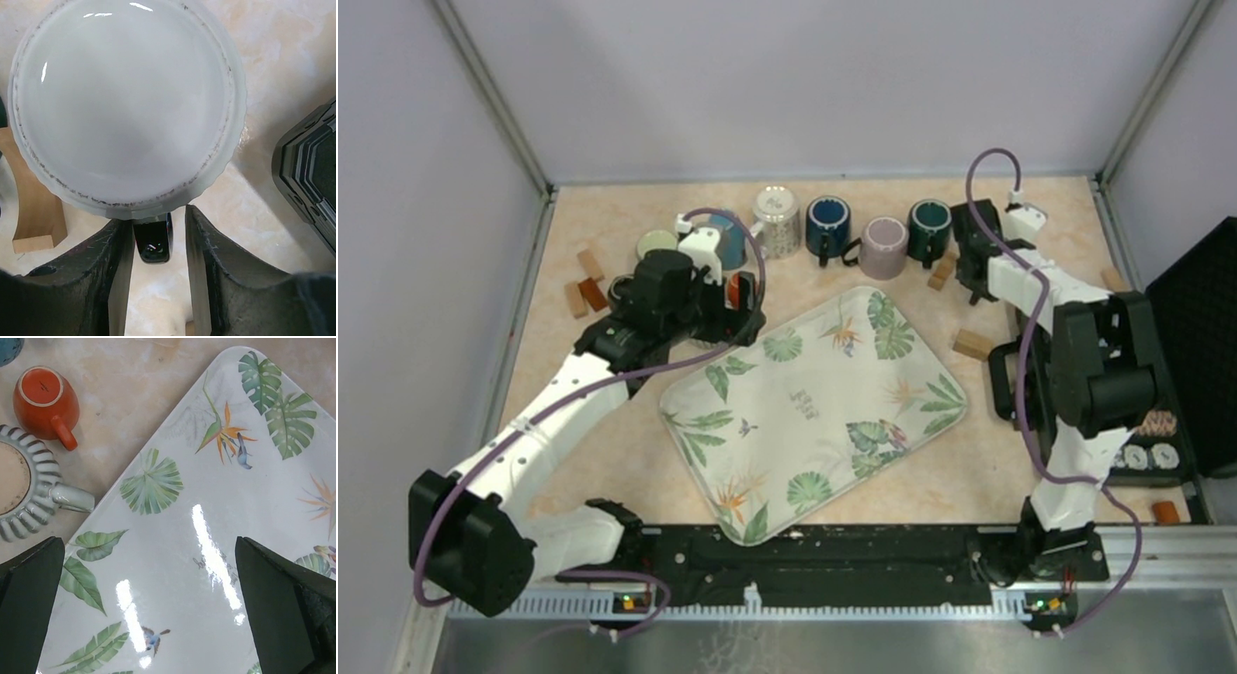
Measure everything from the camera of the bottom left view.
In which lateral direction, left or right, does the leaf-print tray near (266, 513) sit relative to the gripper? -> right
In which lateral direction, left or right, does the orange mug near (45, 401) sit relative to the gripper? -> left
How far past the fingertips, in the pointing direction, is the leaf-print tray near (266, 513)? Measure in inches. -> roughly 5.5 in
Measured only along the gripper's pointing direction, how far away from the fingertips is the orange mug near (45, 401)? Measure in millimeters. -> roughly 161 mm
